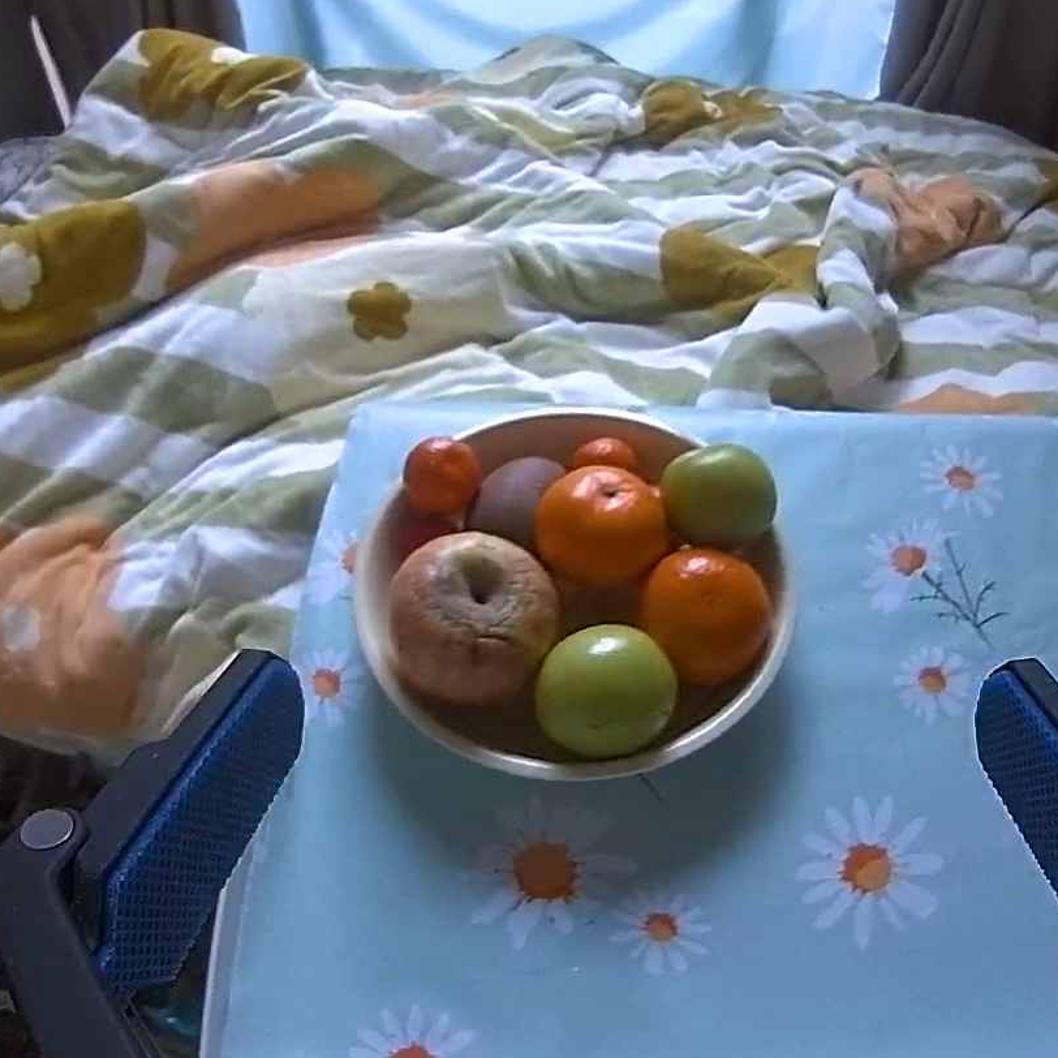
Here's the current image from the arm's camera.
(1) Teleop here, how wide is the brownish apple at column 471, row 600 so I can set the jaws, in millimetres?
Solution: Best guess: 67 mm.
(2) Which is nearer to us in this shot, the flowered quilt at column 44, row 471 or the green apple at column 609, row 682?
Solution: The green apple is nearer the lens.
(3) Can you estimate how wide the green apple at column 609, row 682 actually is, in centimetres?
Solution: That'd be about 5.5 cm.
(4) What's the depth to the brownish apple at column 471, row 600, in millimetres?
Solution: Maybe 305 mm.
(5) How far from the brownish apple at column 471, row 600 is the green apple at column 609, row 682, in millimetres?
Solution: Straight line: 62 mm.
